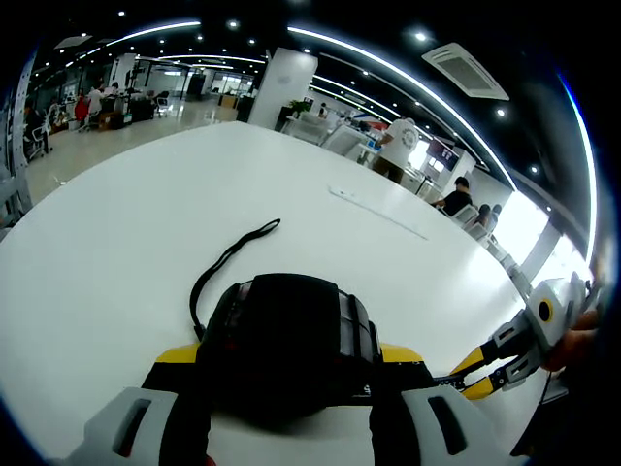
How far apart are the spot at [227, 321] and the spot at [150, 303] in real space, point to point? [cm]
About 9.7 cm
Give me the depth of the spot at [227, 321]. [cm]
About 7.5 cm
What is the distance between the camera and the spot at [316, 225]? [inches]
About 11.7 in
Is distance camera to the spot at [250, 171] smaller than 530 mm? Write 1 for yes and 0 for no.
1
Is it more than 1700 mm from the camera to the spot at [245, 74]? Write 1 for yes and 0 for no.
1
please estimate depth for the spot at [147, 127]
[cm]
About 251.1 cm
